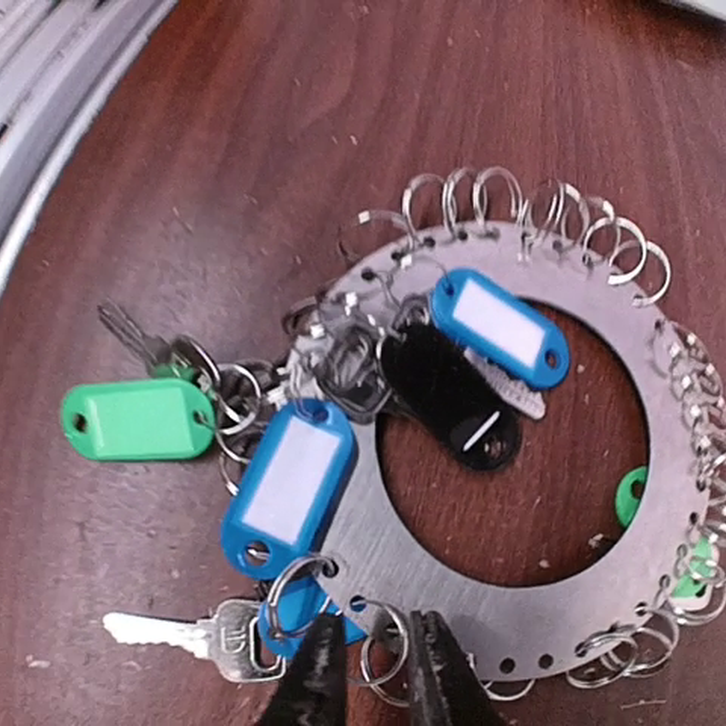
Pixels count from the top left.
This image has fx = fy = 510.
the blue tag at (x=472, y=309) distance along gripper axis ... 7.5 centimetres
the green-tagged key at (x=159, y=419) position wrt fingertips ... 5.7 centimetres left, then 2.1 centimetres up, then 4.9 centimetres forward
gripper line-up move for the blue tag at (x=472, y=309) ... 2.8 centimetres right, then 4.3 centimetres up
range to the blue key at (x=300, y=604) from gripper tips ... 3.6 centimetres
